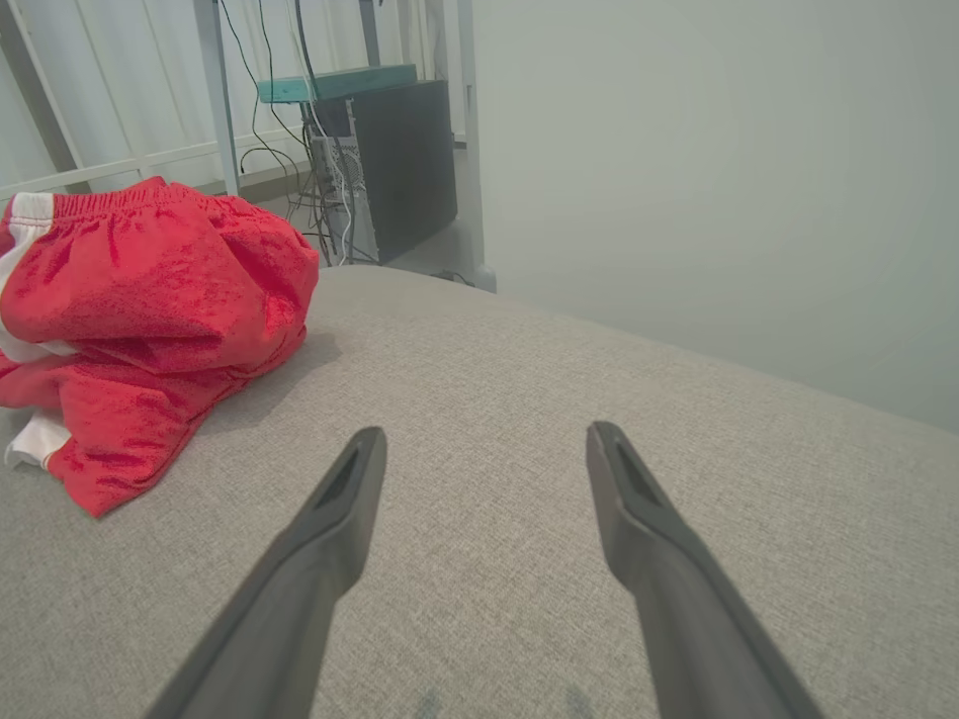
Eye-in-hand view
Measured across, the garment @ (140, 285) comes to 7 inches.
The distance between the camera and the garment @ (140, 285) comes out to 9 inches.
